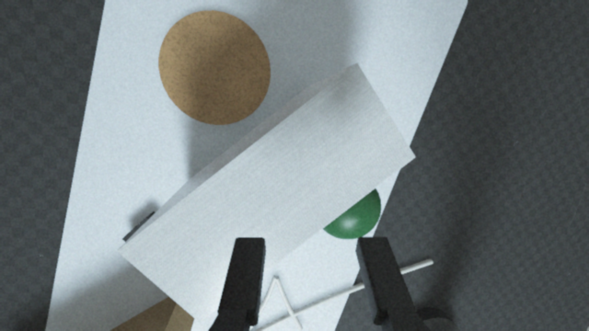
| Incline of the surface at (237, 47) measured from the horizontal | 0° |
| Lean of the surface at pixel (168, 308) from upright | 0° |
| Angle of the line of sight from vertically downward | 15° |
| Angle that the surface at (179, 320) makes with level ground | 90° |
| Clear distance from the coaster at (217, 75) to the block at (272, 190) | 1.3cm |
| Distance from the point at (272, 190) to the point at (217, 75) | 15.2cm |
